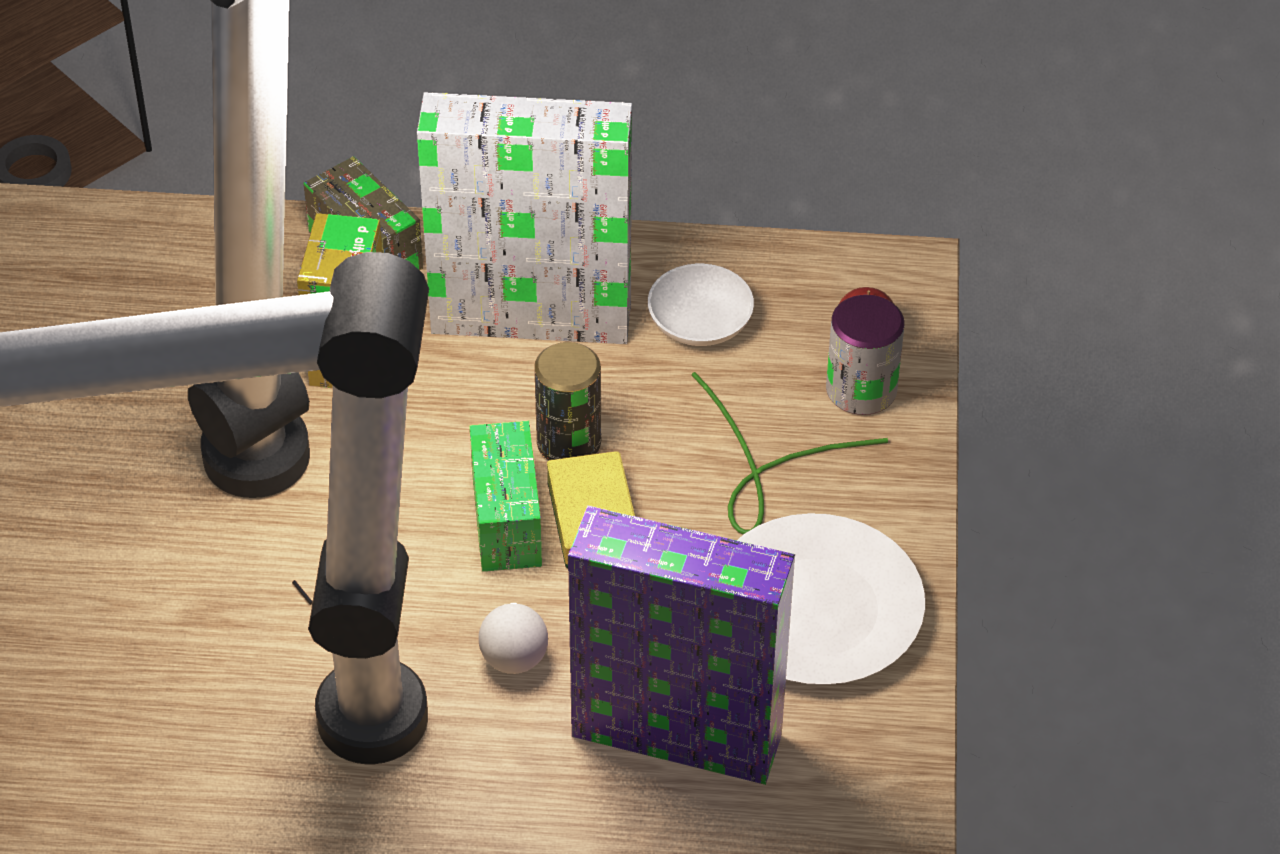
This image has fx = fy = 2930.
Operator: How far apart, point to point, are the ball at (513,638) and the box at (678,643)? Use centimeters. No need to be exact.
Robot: Around 22 cm.
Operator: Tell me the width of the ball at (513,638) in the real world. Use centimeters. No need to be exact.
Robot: Around 7 cm.
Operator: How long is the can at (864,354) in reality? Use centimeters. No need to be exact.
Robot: Around 13 cm.
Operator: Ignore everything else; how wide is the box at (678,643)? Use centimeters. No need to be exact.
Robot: Around 20 cm.
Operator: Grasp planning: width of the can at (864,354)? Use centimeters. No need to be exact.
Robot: Around 7 cm.
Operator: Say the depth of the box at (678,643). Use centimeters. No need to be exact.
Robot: Around 260 cm.
